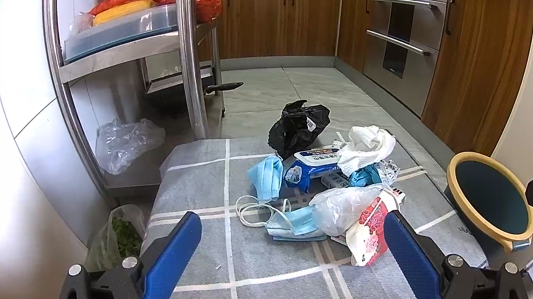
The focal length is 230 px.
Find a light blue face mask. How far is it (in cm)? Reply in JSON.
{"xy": [265, 174], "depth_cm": 32.9}
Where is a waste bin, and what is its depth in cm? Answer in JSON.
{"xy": [477, 188], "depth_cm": 43.5}
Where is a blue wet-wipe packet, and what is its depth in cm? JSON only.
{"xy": [314, 163], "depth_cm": 34.2}
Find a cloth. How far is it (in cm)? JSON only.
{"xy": [370, 145], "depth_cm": 32.1}
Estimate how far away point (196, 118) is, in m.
0.439
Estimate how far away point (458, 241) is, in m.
0.272
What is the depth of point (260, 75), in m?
1.528
